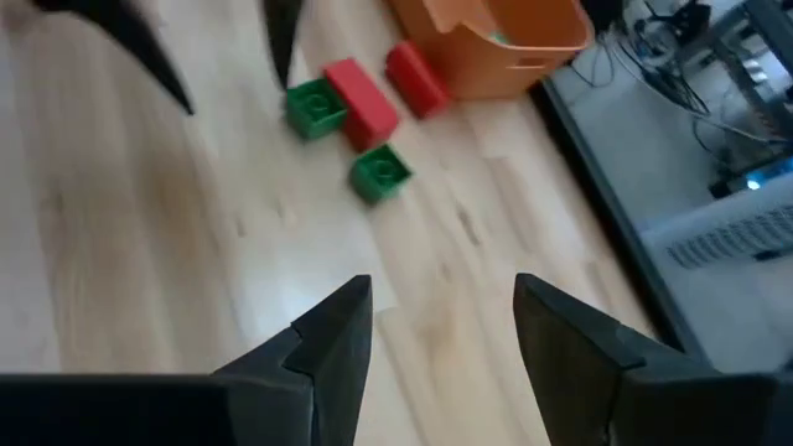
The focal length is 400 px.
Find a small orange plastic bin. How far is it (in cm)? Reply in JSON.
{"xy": [461, 31], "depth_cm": 29.3}
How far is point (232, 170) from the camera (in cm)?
25.7
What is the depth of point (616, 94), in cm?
224.3
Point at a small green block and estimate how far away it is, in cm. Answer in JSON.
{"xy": [315, 105], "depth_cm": 28.2}
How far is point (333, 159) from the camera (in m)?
0.290
